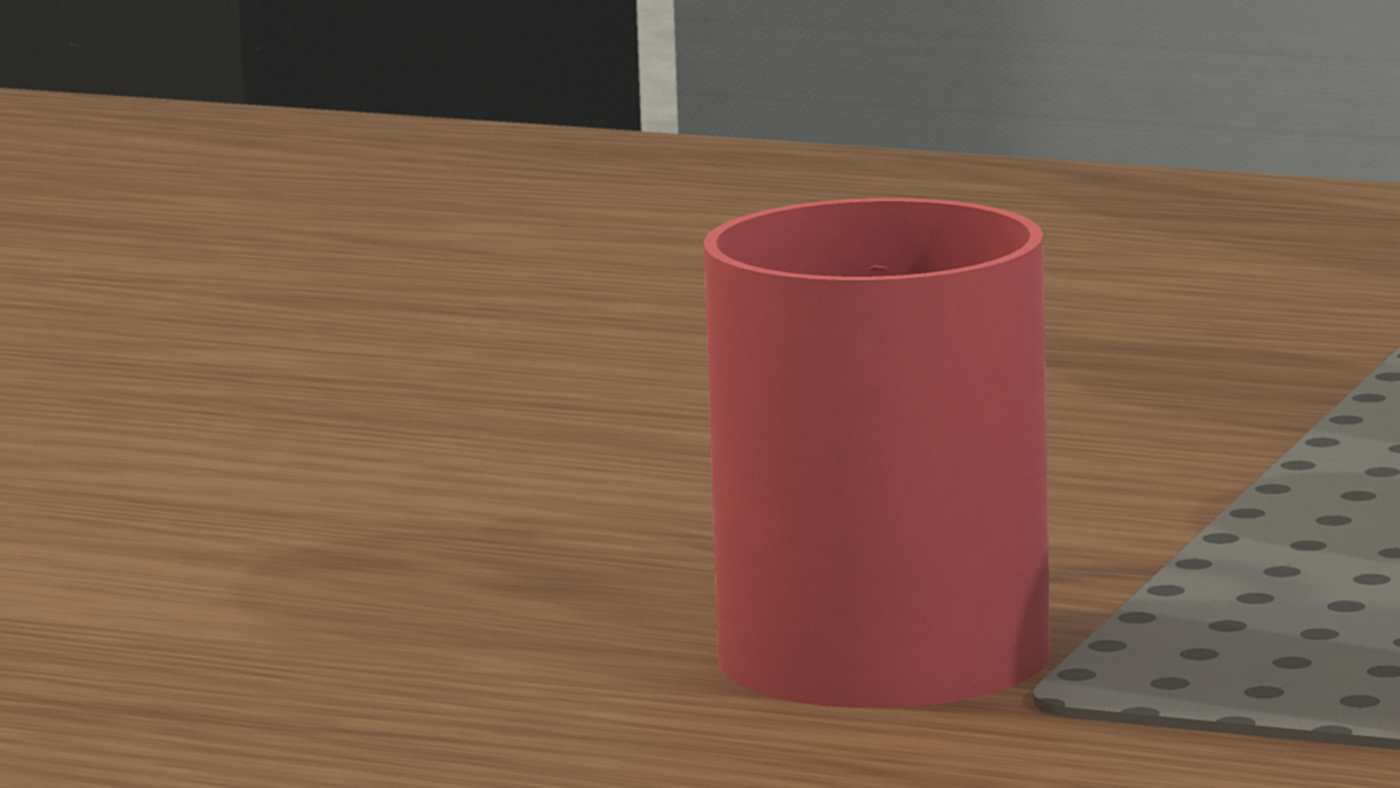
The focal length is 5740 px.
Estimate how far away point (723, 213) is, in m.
1.897
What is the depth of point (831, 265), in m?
1.449
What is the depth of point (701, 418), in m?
1.655
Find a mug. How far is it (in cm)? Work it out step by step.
Location: (878, 451)
Edge pixels: (711, 455), (1046, 450)
Apparent size = sqrt((1046 - 711)**2 + (455 - 450)**2) = 335 px
True size ~ 8.2 cm
Distance from the camera = focal length * true size / apparent size = 5740 * 8.2 / 335 = 140.5 cm
